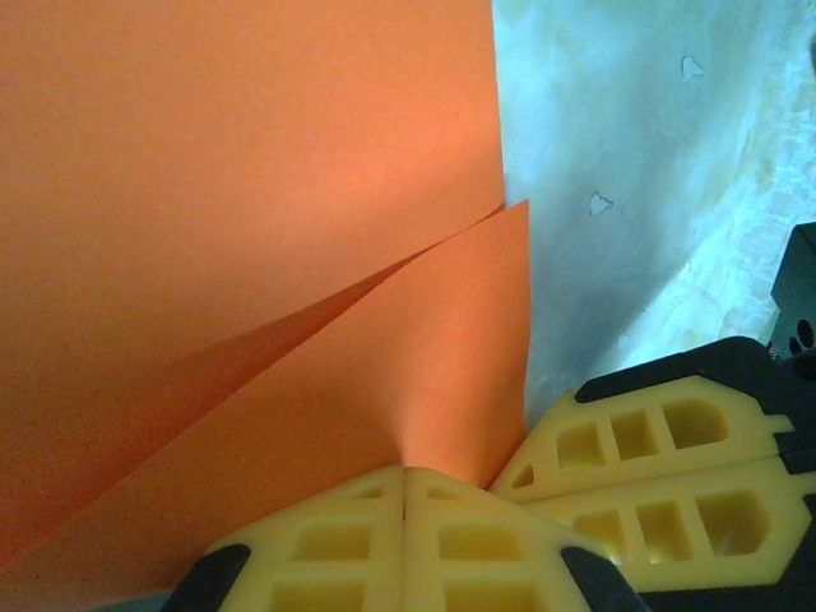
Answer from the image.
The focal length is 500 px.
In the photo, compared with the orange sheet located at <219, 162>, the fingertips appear lower.
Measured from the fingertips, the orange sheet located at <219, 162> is 0.067 m away.
